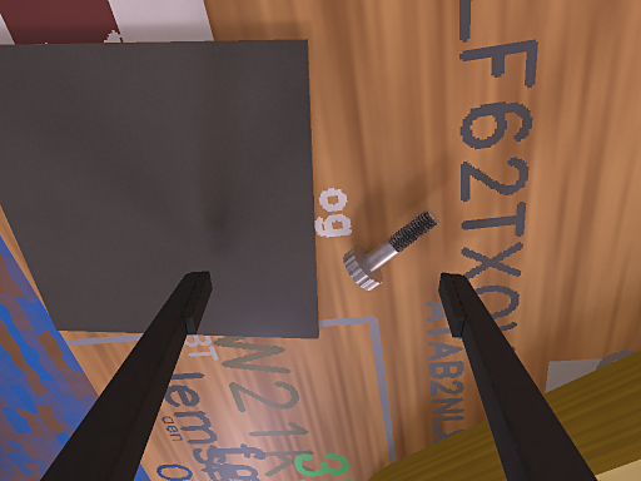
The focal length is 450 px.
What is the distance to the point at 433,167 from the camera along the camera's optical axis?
0.363 feet

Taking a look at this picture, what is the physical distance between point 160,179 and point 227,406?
0.090m

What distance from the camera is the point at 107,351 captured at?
15.4 centimetres

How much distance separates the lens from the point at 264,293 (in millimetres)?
133

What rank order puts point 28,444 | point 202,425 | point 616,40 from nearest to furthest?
point 616,40, point 202,425, point 28,444

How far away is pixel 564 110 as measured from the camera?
4.00 inches

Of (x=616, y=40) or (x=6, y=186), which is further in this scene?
(x=6, y=186)

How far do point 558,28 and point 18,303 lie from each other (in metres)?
1.424

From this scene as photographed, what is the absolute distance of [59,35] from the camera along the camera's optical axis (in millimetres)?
101

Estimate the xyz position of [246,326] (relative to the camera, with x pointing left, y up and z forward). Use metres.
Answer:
(0.023, -0.027, 0.140)

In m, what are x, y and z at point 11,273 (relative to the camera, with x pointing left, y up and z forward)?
(0.789, -0.085, 1.155)

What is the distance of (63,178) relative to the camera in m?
0.118

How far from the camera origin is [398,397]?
0.509ft

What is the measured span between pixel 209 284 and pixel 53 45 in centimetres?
6.6

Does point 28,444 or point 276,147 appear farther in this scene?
point 28,444

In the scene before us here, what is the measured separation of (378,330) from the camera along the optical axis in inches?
5.50

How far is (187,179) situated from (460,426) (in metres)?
0.126
